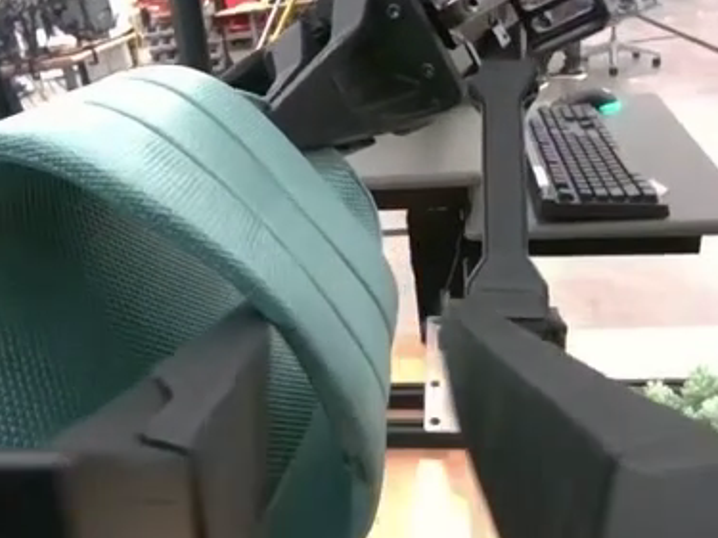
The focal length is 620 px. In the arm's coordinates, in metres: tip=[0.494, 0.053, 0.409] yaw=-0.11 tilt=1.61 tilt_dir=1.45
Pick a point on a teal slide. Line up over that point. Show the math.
Teal slide: at (167, 173)
Going straight down, the gripper lands at: (359, 324)
Error right in the image ~ -0.027 m
Error up in the image ~ -0.001 m
Image right, in the arm's axes = (cos(yaw), sin(yaw)) = (cos(-0.11), sin(-0.11)) = (0.994, -0.110)
Image up, in the arm's axes = (-sin(yaw), cos(yaw)) = (0.110, 0.994)
Move = error right * image right + error up * image up = -0.027 * (0.994, -0.110) + (-0.001) * (0.110, 0.994) = (-0.027, 0.002) m
New position = tip + move = (0.494, 0.053) + (-0.027, 0.002) = (0.467, 0.055) m
Length of the move = sqrt((-0.027)**2 + 0.002**2) = 0.027 m
Lined up to begin with (within 0.02 m)? 0.027 >= 0.02, so no
